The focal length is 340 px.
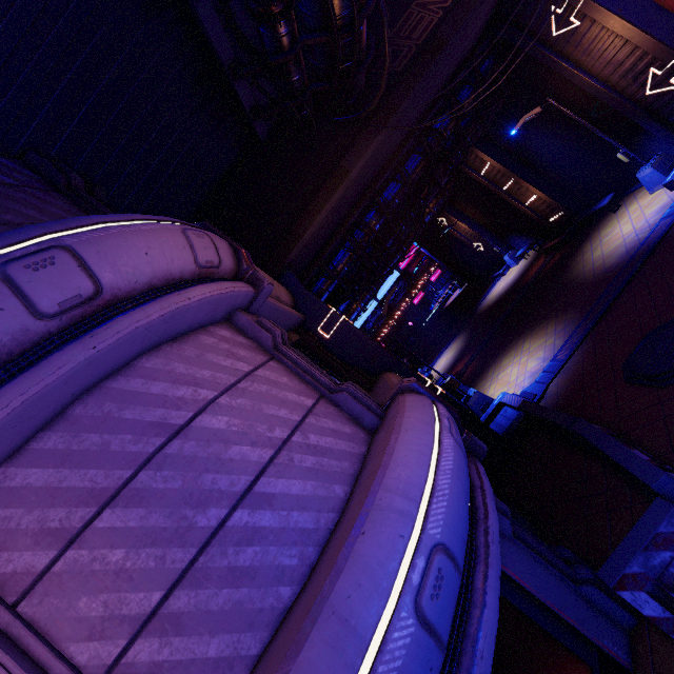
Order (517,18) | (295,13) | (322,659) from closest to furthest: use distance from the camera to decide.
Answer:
(322,659) < (295,13) < (517,18)

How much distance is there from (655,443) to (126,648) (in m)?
8.83

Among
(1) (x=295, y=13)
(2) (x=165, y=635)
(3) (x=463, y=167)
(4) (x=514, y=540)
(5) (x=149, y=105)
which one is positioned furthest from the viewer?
(3) (x=463, y=167)

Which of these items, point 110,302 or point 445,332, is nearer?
point 110,302

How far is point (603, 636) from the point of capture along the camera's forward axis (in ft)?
15.7

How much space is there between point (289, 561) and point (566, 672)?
4235 mm

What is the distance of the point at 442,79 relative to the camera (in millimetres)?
12609

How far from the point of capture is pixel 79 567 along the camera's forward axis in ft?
10.0

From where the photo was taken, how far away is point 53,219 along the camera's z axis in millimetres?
5035

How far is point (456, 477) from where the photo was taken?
12.4 feet

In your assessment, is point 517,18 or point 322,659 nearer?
point 322,659

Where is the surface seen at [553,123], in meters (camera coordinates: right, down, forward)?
(10.20, -10.06, 15.89)

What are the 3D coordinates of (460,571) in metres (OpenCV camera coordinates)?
(1.17, 2.22, 3.19)

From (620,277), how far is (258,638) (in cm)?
1426

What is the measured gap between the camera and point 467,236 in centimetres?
2958

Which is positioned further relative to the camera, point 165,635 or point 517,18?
point 517,18

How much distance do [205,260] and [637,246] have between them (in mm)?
14696

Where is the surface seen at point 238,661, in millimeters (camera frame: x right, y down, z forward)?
(-879, 2900, 3008)

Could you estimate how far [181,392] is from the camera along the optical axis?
398 centimetres

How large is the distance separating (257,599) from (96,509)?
1.77 m

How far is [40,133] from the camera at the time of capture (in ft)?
20.2

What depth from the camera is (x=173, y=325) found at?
4.24 meters

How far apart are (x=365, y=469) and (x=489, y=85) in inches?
723
